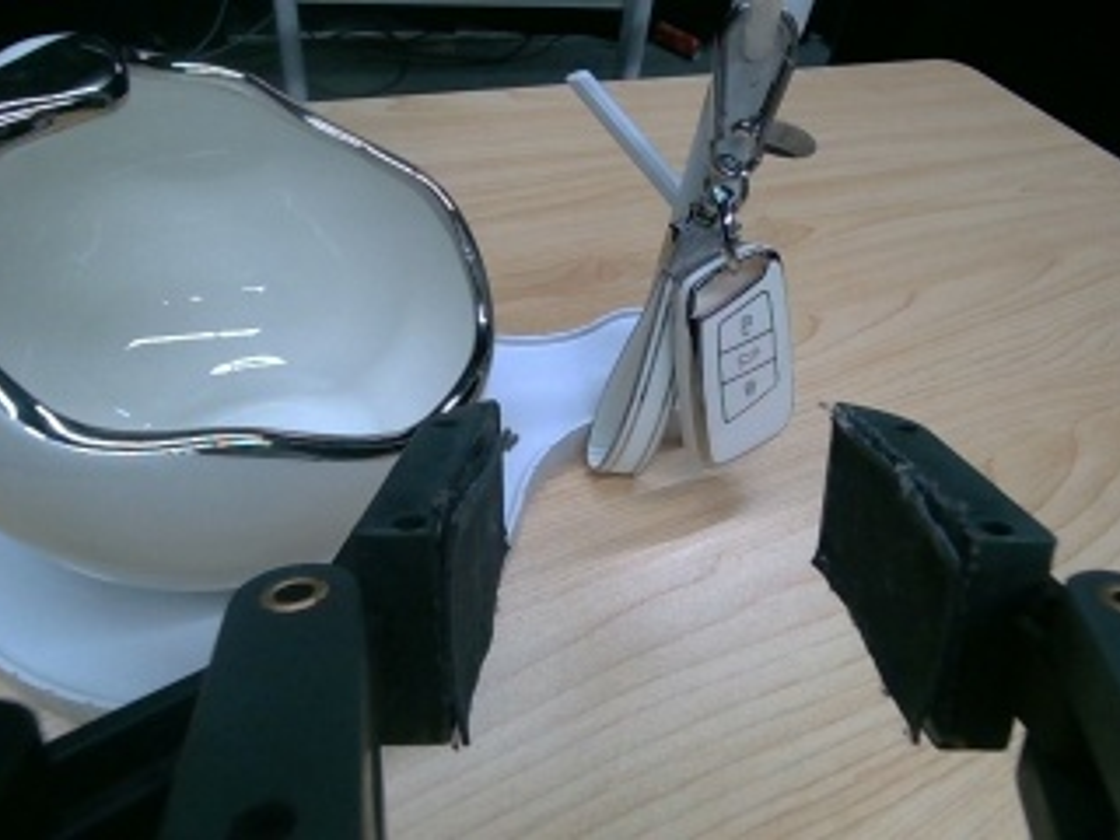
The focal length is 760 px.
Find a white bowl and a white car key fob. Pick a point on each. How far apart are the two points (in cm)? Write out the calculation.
White bowl: pixel (176, 323), depth ≈ 22.1 cm
White car key fob: pixel (733, 330), depth ≈ 22.9 cm
Difference across the image ≈ 16.4 cm
Depth difference = 22.9 − 22.1 = 0.8 cm
Total distance = √(difference across the image² + depth difference²) = √(16.4² + 0.8²) = 16.4 cm
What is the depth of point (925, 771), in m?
0.213
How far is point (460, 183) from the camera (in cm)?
37.5
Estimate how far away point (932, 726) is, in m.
0.077
